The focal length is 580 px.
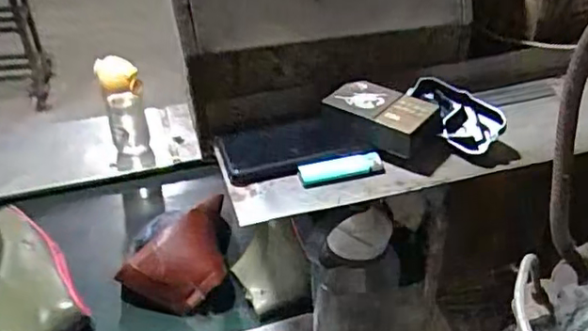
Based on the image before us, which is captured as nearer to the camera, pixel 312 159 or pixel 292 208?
pixel 292 208

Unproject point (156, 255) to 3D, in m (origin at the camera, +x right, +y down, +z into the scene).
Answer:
(-0.212, 0.145, 0.964)

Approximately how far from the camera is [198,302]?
3.106 feet

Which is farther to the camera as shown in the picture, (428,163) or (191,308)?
(191,308)

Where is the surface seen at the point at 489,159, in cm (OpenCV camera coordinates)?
(19.3, -0.6, 55.4)

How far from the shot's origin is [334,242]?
650mm

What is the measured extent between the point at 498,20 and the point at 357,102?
0.203m

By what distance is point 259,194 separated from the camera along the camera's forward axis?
545 millimetres

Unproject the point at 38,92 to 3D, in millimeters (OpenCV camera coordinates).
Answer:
(-1036, -293, 2622)

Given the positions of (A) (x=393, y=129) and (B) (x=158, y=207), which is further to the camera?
(B) (x=158, y=207)

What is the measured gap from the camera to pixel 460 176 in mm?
543

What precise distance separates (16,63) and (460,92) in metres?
2.439

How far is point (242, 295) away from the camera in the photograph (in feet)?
3.125

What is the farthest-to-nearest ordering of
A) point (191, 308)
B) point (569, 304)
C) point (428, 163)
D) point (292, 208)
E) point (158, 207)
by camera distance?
point (158, 207) → point (191, 308) → point (428, 163) → point (292, 208) → point (569, 304)

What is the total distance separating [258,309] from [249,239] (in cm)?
11.4

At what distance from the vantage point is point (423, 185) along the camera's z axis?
549 millimetres

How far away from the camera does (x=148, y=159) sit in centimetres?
128.5

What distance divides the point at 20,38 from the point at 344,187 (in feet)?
8.087

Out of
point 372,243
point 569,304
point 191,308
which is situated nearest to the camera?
point 569,304

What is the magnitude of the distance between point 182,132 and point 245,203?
34.05 inches

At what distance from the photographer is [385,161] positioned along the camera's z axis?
581 millimetres

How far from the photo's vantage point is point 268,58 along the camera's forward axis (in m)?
0.634

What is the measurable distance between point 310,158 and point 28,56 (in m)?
2.428
